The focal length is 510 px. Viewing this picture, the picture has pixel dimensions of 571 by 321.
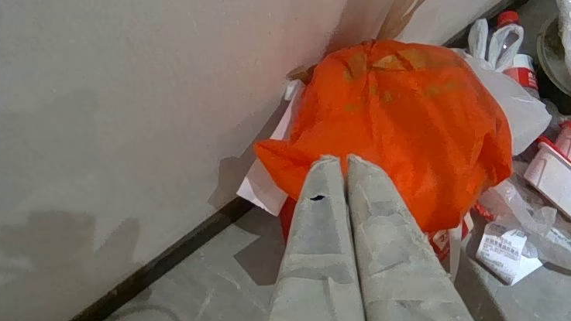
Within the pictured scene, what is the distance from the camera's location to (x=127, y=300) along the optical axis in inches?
27.47

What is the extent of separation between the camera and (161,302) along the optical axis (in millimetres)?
698

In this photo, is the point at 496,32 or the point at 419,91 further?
the point at 496,32

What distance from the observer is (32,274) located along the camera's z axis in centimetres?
50.4

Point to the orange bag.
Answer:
(414, 107)

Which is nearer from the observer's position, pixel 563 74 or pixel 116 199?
pixel 116 199

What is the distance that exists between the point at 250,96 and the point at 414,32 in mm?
280

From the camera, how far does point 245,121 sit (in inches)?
21.67

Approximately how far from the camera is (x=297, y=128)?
0.500 m

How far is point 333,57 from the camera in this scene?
0.503m

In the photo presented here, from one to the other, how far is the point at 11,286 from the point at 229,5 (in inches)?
13.81

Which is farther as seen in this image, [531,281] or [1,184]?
[531,281]

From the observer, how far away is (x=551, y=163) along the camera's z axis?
25.95 inches

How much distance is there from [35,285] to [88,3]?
13.48 inches

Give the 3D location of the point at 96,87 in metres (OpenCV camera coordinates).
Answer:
(-0.134, -0.051, 0.366)

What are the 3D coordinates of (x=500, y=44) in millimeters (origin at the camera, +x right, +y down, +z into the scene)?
(327, -175, 766)

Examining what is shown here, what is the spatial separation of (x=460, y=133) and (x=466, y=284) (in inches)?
13.36

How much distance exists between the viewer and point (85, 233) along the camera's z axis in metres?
0.508
